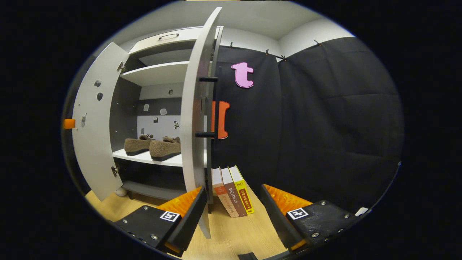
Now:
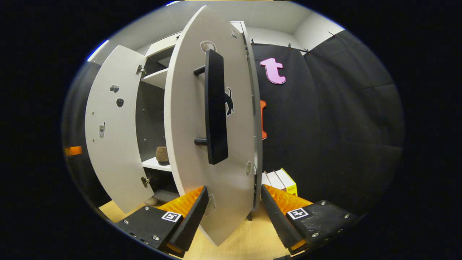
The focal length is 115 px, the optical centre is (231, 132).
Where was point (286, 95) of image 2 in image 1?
[251, 99]
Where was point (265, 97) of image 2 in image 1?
[230, 99]
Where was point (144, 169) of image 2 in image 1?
[114, 159]
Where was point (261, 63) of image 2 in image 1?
[232, 66]
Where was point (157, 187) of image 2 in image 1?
[125, 177]
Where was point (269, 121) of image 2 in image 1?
[231, 122]
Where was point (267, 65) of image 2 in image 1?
[238, 69]
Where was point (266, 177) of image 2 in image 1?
[220, 173]
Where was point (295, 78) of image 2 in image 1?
[262, 83]
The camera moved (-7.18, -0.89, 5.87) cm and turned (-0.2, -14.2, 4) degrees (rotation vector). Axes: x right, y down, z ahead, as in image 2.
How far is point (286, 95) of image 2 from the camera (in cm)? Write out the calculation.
Match in image 1: (251, 99)
Lens distortion: too large to triangulate
Estimated depth ≈ 74.2 cm
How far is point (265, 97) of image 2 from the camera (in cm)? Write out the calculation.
Match in image 1: (230, 99)
Lens distortion: too large to triangulate
Estimated depth ≈ 77.2 cm
